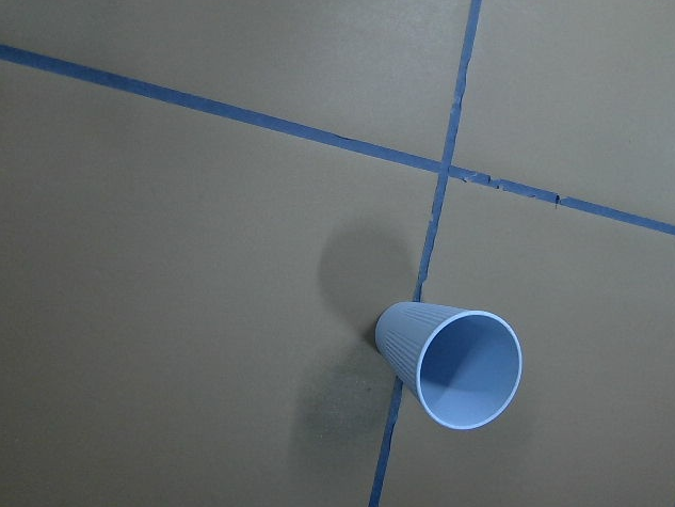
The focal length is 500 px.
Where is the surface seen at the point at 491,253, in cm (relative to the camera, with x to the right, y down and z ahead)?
(14.3, 0.0, 46.0)

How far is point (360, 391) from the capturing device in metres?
0.43

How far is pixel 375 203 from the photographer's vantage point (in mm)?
420

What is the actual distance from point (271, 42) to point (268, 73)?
23 millimetres

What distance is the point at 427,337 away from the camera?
33.1cm

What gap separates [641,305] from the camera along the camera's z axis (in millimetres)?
526

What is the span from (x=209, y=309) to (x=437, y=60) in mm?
281

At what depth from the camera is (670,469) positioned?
565 mm

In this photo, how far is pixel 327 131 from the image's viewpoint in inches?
15.78

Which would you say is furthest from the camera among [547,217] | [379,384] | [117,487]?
[547,217]

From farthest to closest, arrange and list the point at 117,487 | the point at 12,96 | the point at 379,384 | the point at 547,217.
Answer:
1. the point at 547,217
2. the point at 379,384
3. the point at 117,487
4. the point at 12,96

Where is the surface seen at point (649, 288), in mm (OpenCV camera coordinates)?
(334, 38, 527)

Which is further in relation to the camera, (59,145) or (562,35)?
(562,35)

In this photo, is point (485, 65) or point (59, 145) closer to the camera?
point (59, 145)

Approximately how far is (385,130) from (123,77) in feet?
0.67

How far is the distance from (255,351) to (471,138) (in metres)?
0.26

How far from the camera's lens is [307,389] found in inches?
16.38

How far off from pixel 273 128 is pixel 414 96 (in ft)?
0.41

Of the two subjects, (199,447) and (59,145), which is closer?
(59,145)

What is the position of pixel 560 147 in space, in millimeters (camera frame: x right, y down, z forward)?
(213, -101, 474)

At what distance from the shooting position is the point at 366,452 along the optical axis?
43.9cm

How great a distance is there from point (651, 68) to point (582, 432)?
380mm

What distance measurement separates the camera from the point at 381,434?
1.450 feet
